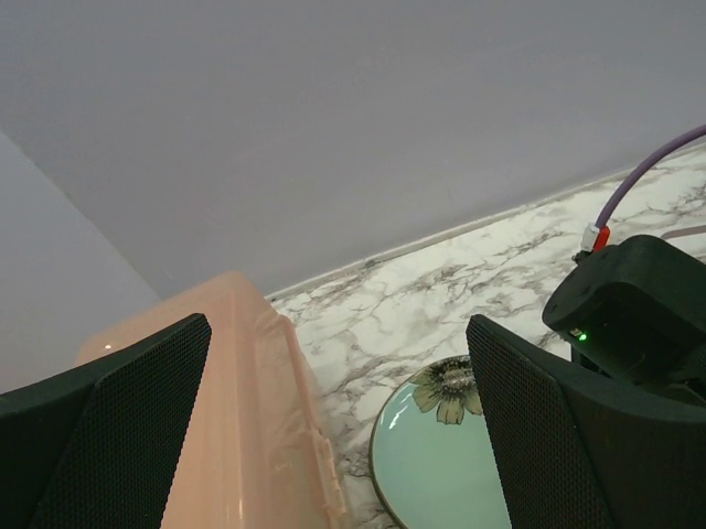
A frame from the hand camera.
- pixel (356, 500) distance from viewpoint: 44.2 centimetres
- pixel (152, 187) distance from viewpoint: 62.8 centimetres
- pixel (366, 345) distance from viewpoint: 59.2 centimetres
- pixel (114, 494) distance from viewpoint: 9.3 centimetres
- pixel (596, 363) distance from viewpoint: 23.2 centimetres
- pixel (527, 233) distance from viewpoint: 64.0 centimetres
